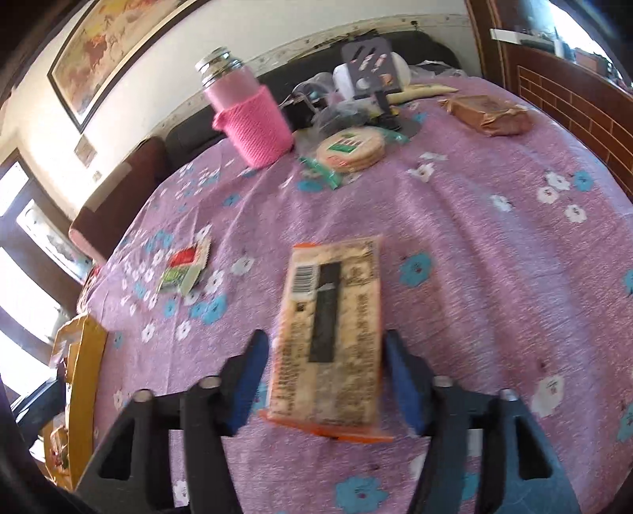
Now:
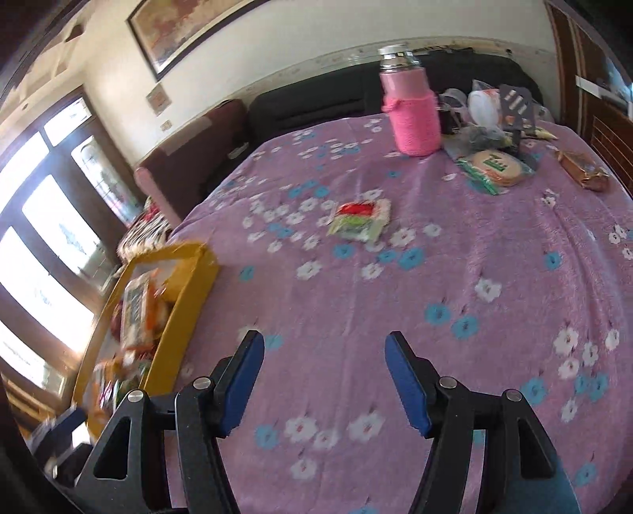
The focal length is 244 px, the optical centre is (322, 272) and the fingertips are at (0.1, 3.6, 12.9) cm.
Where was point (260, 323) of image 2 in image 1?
[121, 391]
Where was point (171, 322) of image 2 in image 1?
[71, 396]
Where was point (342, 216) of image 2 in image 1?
[167, 270]
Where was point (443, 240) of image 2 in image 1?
[252, 277]
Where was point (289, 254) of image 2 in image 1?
[138, 317]
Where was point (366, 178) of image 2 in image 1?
[201, 215]
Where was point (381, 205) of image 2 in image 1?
[203, 246]
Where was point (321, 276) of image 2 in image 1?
[153, 340]
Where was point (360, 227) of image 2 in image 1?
[174, 281]
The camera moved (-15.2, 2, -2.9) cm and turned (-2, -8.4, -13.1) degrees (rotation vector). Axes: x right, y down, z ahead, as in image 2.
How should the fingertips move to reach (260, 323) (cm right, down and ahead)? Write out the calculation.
Same point in image 1: (121, 391)
Lens distortion: too large to triangulate
Estimated depth ≈ 24.2 cm
Right of the camera ≈ -6.5 cm
Down from the camera ≈ 5.3 cm
From the fingertips = (right, down, depth) - fingertips = (-6.5, 5.3, 24.2) - (0.1, 3.6, 12.9) = (-6.6, 1.7, 11.3) cm
Between the fingers? no
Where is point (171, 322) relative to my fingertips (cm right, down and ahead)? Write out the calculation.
Same point in image 1: (71, 396)
Lens distortion: too large to triangulate
Estimated depth ≈ 22.6 cm
Right of the camera ≈ -16.7 cm
Down from the camera ≈ 5.6 cm
From the fingertips = (right, down, depth) - fingertips = (-16.7, 5.6, 22.6) - (0.1, 3.6, 12.9) = (-16.8, 2.0, 9.7) cm
Between the fingers? no
